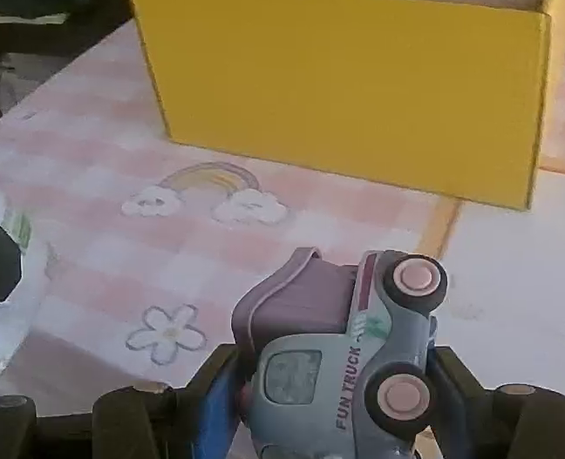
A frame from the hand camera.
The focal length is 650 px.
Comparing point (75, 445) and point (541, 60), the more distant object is point (541, 60).
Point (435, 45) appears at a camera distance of 298 millimeters.
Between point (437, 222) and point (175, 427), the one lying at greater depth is point (437, 222).
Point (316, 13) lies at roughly 317 millimeters from the camera.
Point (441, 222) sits 347 millimeters from the camera.
